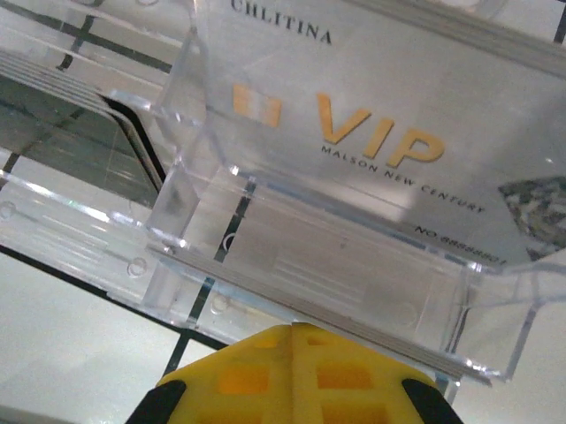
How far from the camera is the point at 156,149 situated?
8.4 centimetres

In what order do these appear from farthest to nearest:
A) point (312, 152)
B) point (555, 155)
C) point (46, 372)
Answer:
point (46, 372), point (312, 152), point (555, 155)

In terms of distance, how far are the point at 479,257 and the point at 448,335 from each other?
0.058m

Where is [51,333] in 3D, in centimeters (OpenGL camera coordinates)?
(-9.3, -4.7, -13.9)

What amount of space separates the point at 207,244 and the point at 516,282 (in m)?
0.125

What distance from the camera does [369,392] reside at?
59mm

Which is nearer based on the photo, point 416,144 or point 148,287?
point 416,144

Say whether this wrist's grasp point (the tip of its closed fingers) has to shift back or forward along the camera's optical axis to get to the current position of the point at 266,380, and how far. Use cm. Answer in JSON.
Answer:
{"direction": "back", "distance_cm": 2.5}

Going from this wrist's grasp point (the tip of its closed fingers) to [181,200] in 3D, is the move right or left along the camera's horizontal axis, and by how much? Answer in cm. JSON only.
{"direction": "left", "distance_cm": 3.4}

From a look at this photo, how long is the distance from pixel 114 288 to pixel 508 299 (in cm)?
15.8

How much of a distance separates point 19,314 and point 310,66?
5.93 inches

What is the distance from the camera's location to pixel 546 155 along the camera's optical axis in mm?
62

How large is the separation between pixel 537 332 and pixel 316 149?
0.406ft

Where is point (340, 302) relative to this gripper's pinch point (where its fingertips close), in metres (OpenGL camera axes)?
(0.020, 0.000, -0.044)

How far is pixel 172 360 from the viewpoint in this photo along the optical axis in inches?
5.37

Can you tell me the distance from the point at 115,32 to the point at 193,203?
0.092m

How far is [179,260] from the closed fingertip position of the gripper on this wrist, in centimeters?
3.7

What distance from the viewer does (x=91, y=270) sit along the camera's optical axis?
5.56 inches

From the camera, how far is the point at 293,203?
144mm

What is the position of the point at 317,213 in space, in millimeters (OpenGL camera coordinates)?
(14, 1, -143)

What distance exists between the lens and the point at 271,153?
0.288 ft

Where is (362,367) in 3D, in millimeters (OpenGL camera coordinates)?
(16, -30, -69)

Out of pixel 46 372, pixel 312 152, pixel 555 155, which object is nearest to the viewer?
pixel 555 155

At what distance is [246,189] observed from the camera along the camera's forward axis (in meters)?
0.145

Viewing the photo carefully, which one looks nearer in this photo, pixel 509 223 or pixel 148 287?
pixel 509 223

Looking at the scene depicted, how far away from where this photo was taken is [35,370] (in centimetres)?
13.7

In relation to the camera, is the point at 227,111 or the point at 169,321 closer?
the point at 227,111
